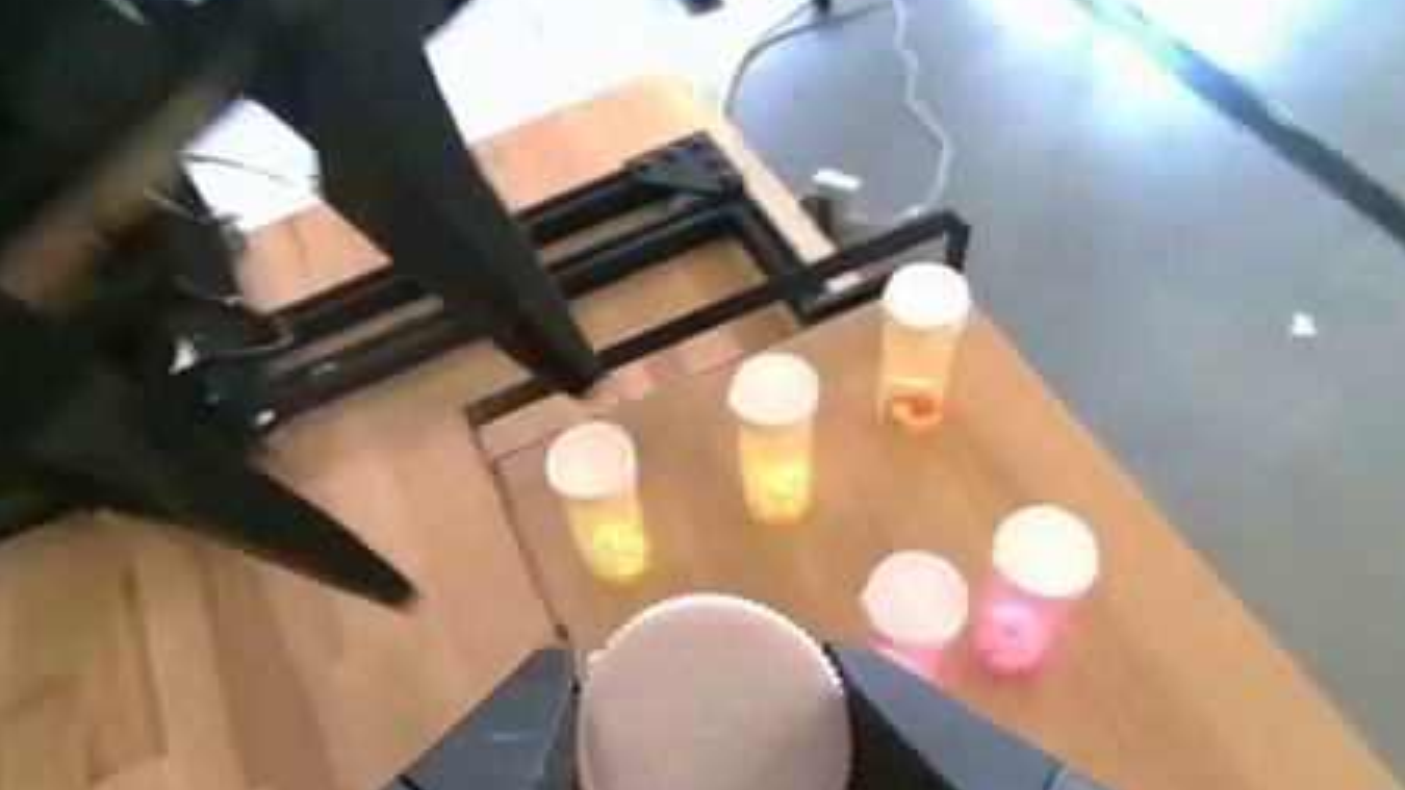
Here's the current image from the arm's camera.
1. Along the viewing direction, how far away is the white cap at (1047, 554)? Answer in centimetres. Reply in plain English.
Along the camera's viewing axis, the white cap at (1047, 554) is 26.7cm out.
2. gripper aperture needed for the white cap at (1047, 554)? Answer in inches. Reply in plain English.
To fit around the white cap at (1047, 554), the fingers should spread 1.0in.
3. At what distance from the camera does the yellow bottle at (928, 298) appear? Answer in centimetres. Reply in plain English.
The distance from the camera to the yellow bottle at (928, 298) is 32.0cm.
